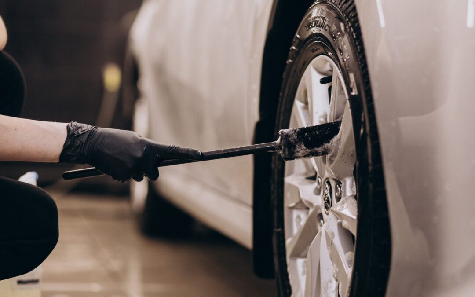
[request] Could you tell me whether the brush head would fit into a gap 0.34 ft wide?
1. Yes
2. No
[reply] 1
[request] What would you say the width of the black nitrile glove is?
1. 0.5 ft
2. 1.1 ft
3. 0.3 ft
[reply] 3
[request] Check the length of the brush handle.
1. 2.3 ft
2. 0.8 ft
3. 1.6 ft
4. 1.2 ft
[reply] 4
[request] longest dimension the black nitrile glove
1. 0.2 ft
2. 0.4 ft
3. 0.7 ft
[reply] 3
